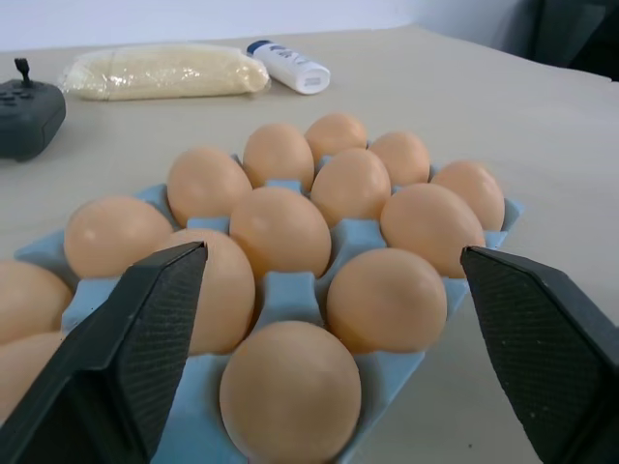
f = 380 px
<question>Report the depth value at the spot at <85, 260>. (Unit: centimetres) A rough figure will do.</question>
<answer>It's 14 centimeters away.</answer>
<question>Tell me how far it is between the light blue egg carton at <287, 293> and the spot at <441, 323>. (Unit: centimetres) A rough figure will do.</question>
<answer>5 centimeters or so.</answer>
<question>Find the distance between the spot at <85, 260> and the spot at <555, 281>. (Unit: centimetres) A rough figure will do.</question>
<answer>About 14 centimeters, straight-line.</answer>
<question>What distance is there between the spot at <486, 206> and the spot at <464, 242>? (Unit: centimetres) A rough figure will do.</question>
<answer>Just about 5 centimeters.</answer>
